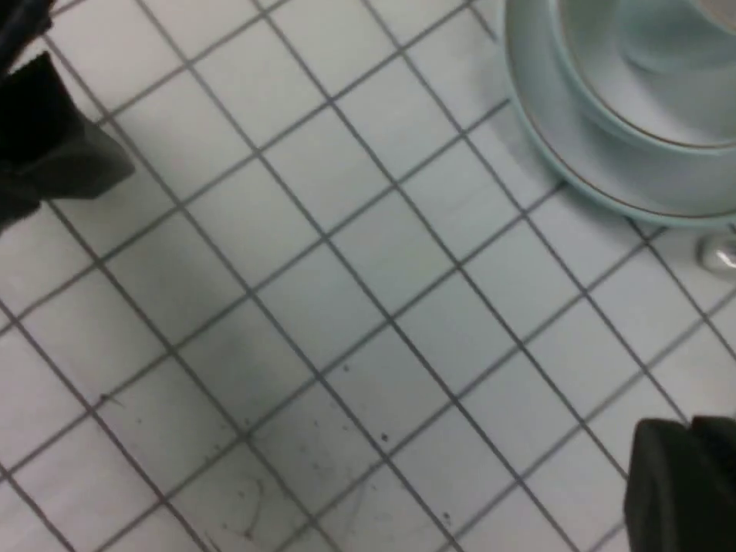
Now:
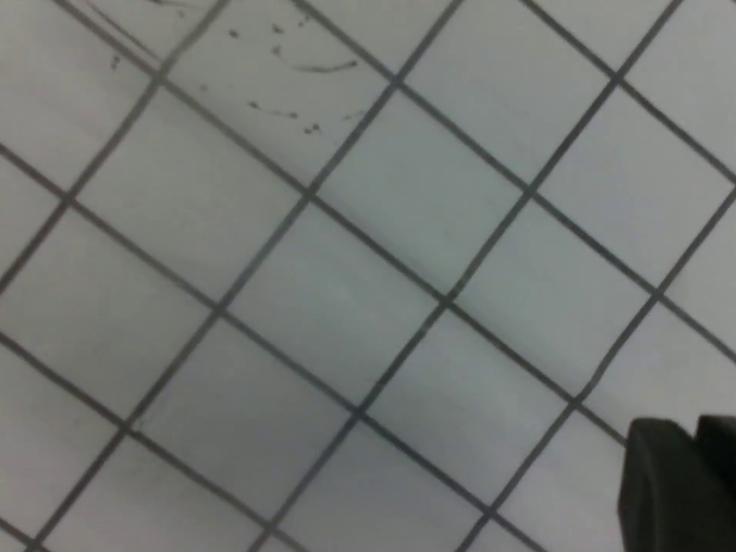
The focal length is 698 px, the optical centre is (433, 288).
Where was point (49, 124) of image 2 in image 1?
out of view
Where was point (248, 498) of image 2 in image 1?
out of view
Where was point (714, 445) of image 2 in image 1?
on the gripper
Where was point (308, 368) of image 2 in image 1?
out of view
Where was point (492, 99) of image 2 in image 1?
out of view
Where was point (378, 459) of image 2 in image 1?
out of view
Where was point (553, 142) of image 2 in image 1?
out of view
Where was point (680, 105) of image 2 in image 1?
out of view
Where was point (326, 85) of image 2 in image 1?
out of view
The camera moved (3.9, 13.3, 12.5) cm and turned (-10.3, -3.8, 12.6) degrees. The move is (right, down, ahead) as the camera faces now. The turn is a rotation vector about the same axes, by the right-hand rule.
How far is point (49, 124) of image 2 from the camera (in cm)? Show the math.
Match in image 1: out of view, so can't triangulate
Depth by eye: about 18.3 cm
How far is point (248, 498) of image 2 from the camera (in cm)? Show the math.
Match in image 1: out of view, so can't triangulate
Depth by eye: about 19.5 cm
